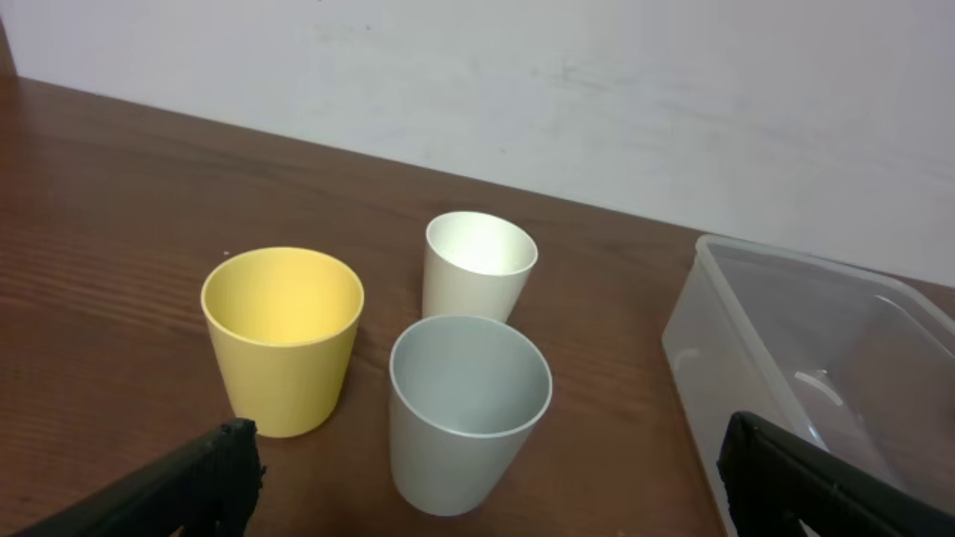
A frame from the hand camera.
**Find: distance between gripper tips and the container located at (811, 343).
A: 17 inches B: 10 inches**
A

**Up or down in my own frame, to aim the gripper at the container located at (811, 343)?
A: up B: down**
B

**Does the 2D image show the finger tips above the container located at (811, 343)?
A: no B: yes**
A

